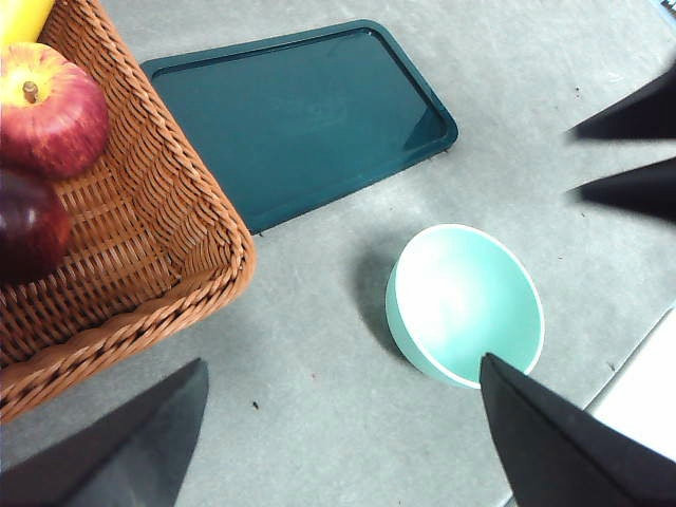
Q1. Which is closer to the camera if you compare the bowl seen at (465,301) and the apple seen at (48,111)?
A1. The apple.

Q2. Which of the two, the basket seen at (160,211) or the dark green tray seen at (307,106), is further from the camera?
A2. The dark green tray.

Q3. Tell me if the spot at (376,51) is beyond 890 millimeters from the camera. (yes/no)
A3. No.

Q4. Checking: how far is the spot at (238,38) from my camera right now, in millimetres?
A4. 431 millimeters.

